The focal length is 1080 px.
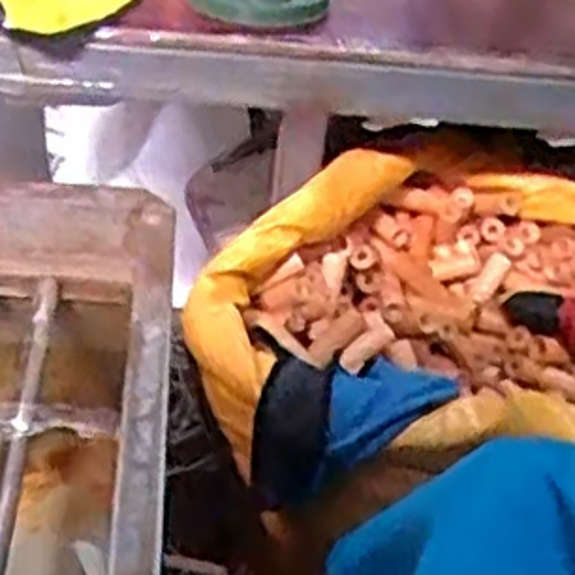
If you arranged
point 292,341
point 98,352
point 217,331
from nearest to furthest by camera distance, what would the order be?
1. point 217,331
2. point 292,341
3. point 98,352

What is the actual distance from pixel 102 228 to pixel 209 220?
0.422 meters

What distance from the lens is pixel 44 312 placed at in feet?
3.200

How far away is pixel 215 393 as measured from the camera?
0.867 meters

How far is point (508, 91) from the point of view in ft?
2.988

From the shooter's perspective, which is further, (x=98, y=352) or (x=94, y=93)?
(x=98, y=352)

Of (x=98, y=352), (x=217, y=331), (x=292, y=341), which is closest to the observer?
(x=217, y=331)

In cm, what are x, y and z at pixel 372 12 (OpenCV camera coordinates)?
(7.9, -25.5, 99.9)

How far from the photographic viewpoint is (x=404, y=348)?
3.171ft

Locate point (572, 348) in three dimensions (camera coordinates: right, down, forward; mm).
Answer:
(237, 50, 924)

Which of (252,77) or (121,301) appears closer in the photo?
(252,77)

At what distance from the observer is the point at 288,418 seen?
2.546 ft

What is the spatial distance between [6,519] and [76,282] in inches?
9.91

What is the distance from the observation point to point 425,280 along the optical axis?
1.076m

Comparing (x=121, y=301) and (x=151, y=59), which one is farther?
(x=121, y=301)

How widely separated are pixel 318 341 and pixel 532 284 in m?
0.239

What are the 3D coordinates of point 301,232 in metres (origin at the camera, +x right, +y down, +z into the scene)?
(0.012, -0.048, 0.934)

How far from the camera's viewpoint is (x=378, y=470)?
30.74 inches

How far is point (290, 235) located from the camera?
92.7 cm

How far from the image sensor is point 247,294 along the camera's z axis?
88.3cm

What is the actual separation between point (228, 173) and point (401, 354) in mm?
465

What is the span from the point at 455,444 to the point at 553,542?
7.95 inches

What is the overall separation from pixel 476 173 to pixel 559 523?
558 mm
